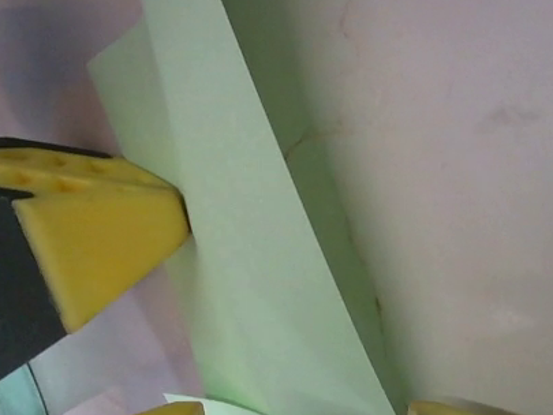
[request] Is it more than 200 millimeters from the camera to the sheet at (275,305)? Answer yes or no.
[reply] No.
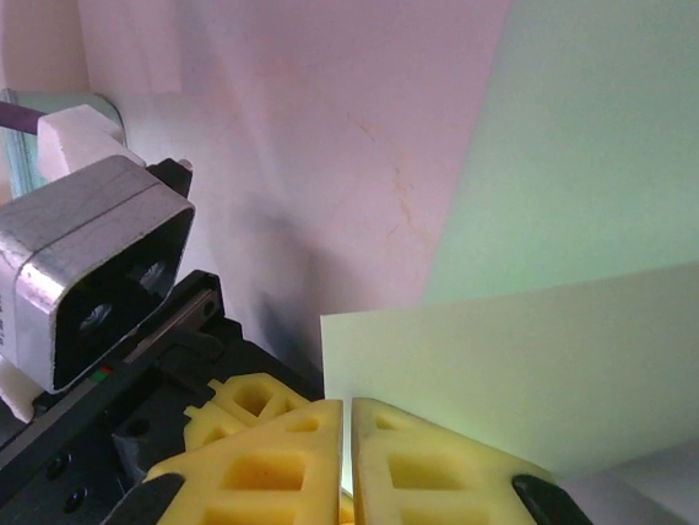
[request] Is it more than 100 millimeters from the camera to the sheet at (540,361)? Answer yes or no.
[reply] No.
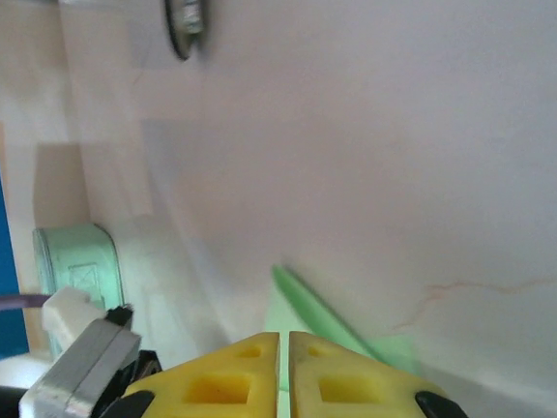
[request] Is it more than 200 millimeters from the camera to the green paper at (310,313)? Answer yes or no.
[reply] No.
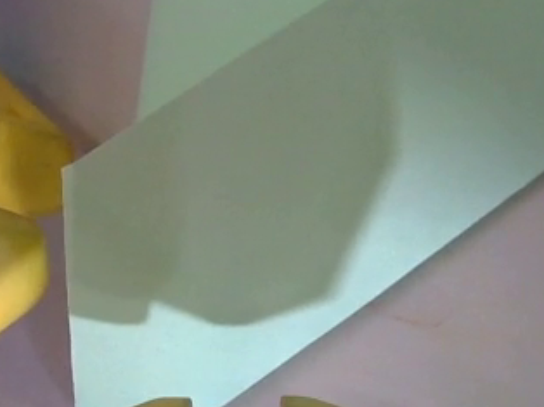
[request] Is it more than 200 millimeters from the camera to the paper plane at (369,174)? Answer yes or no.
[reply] No.
